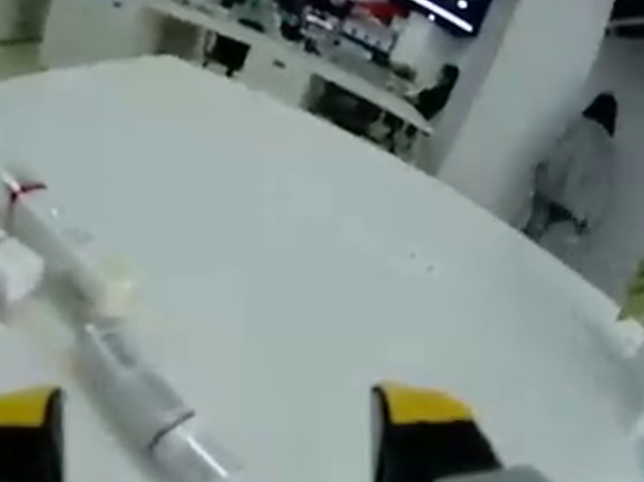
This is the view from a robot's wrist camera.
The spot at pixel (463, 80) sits 2732 mm from the camera.
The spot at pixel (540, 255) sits 1042 mm from the camera.
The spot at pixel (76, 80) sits 562 mm from the camera.
